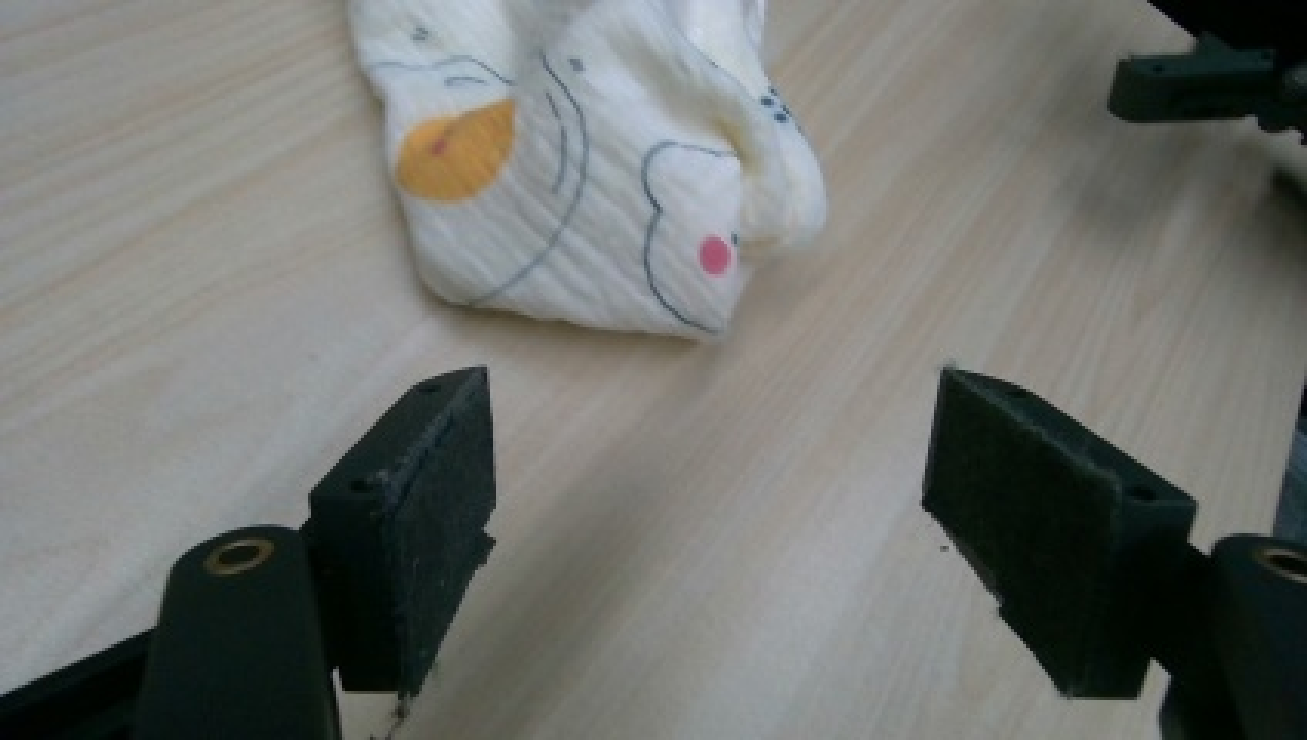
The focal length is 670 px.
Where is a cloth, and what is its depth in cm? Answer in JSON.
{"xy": [605, 171], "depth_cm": 14.8}
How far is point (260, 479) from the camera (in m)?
0.140
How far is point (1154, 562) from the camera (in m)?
0.068
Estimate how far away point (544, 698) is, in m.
0.138
